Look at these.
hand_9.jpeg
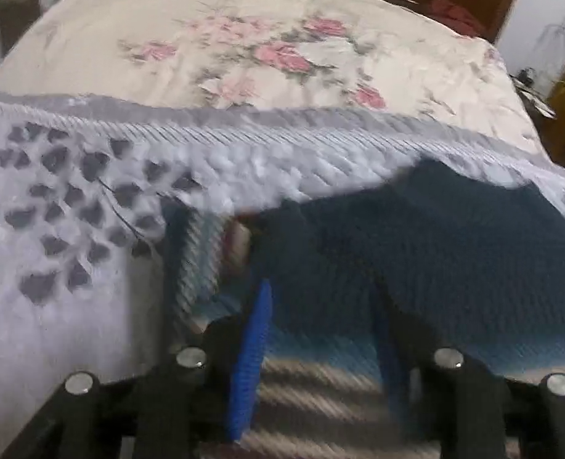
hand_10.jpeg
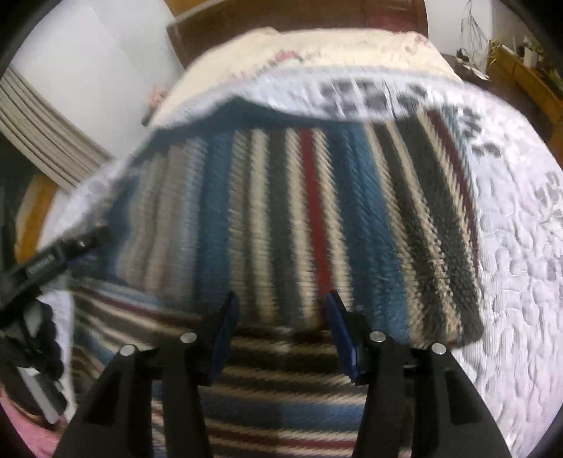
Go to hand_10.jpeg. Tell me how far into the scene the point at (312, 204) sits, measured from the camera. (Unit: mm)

It's about 154mm away.

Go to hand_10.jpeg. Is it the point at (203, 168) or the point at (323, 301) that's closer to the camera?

The point at (323, 301) is closer to the camera.

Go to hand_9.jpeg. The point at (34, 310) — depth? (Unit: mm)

Roughly 201mm from the viewpoint.

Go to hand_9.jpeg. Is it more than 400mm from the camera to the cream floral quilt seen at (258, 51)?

yes

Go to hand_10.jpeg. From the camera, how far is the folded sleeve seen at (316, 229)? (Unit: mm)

About 150mm from the camera.

